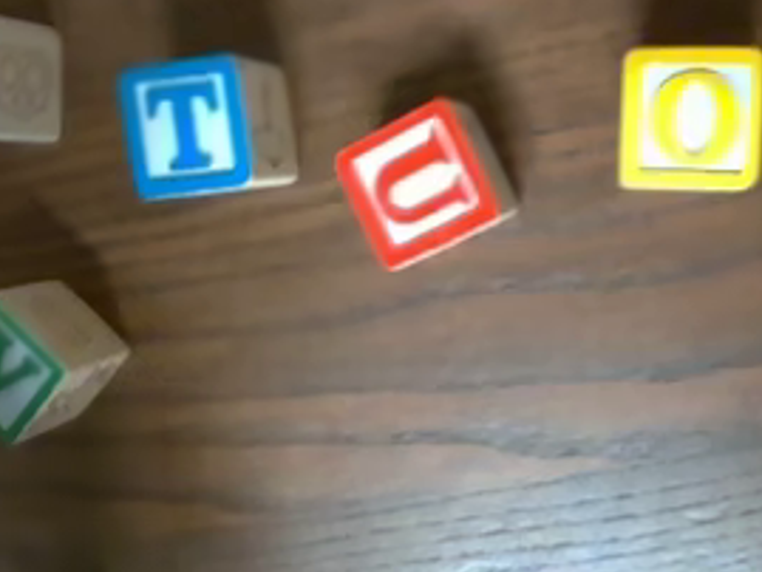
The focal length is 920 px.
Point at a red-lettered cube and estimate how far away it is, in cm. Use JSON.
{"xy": [426, 185], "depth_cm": 20.9}
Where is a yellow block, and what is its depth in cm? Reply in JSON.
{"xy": [698, 89], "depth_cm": 19.6}
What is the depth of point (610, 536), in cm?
25.1
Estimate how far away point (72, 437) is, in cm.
27.1
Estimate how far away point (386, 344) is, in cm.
25.0
